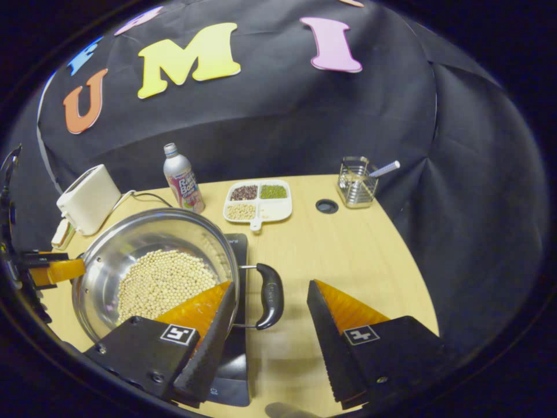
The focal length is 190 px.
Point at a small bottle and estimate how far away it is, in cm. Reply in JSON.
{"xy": [177, 166], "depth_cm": 35.1}
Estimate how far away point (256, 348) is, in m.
0.197
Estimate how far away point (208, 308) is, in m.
0.101
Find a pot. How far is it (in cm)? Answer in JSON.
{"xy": [169, 228], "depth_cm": 25.4}
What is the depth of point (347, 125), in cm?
51.5
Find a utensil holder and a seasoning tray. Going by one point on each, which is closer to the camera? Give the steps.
Utensil holder: pixel (354, 186), depth ≈ 36.7 cm
Seasoning tray: pixel (272, 208), depth ≈ 41.8 cm
Depths: 36.7 < 41.8
Closer to the camera: utensil holder
